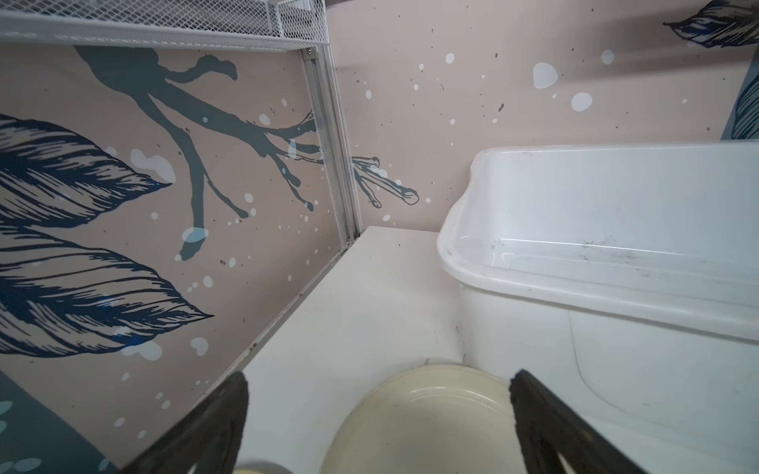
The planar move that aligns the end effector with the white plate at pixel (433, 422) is 0.051 m to the right and 0.158 m down.
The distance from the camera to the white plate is 0.235 m.
